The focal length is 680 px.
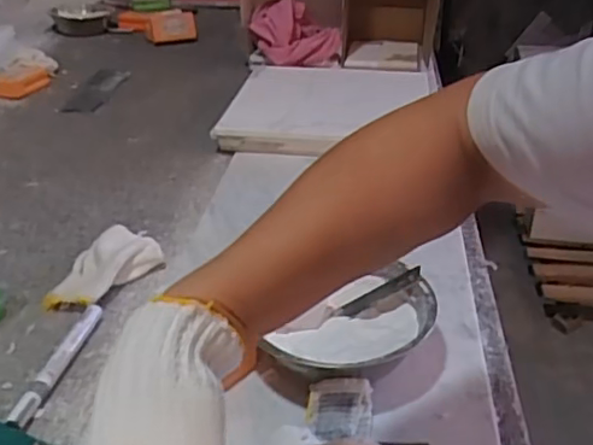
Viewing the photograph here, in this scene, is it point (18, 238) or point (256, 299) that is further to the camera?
point (18, 238)

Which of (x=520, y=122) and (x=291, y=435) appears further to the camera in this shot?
(x=291, y=435)

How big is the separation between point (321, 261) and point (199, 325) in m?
0.069

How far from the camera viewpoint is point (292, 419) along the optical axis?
533 millimetres

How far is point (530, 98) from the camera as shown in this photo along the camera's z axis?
0.324m

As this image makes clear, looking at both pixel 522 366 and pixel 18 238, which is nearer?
pixel 18 238

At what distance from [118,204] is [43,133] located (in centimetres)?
25.5

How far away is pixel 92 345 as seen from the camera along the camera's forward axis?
0.624m

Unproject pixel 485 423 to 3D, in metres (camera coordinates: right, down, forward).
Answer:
(0.146, 0.156, 0.526)

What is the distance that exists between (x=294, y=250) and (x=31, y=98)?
974 millimetres

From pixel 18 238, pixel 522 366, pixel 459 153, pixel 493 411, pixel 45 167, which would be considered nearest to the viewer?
pixel 459 153

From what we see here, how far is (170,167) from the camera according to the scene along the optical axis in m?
0.938

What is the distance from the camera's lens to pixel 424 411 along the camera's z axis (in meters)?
0.533

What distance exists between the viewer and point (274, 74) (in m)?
1.153

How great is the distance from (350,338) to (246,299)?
25.7 cm

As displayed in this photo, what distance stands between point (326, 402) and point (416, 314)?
0.121 metres

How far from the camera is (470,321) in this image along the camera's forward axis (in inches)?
24.91

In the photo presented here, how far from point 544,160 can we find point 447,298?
0.346m

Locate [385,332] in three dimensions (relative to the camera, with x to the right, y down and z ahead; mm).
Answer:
(76, 93, 578)

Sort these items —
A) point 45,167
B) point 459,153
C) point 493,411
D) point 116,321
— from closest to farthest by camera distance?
1. point 459,153
2. point 493,411
3. point 116,321
4. point 45,167

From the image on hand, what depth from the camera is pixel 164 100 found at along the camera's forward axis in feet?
3.967

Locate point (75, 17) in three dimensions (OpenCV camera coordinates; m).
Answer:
(-0.495, -0.460, 1.533)

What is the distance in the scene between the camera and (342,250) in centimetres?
34.8
